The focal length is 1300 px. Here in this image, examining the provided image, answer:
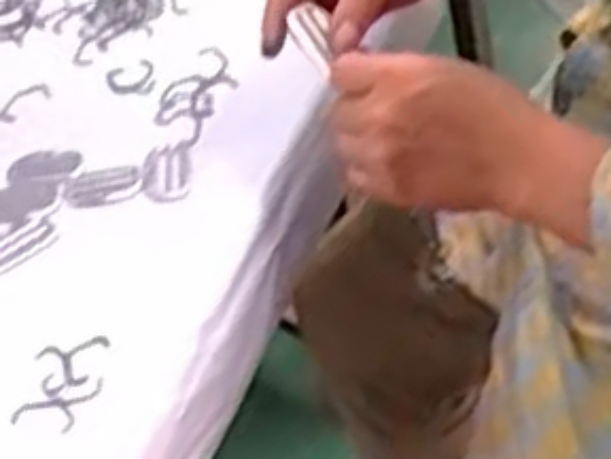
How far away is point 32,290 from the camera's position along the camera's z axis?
0.713 meters

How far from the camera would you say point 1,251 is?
73.9 centimetres

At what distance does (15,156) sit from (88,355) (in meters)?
0.182

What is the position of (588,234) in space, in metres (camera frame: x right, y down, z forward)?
(0.131, 0.003, 0.602)

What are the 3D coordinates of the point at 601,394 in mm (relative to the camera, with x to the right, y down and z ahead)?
(164, 91, 714)

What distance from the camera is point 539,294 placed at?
0.795m

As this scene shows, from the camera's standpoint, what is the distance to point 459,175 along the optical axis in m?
0.648

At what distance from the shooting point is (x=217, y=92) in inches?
31.98

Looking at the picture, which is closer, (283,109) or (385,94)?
(385,94)

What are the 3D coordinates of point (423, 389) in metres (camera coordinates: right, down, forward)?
(0.095, 0.130, 1.048)

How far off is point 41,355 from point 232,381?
0.333 ft

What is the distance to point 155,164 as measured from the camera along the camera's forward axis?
779 millimetres

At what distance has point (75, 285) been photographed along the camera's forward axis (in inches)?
27.91

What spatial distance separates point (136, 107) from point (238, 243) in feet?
0.497

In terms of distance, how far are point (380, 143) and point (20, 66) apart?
0.312m

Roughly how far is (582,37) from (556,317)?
0.541 feet

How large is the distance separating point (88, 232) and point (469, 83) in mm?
241

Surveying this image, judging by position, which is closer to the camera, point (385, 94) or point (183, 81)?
point (385, 94)

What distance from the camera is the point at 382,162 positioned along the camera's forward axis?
0.662m

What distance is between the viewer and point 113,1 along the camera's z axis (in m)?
0.913
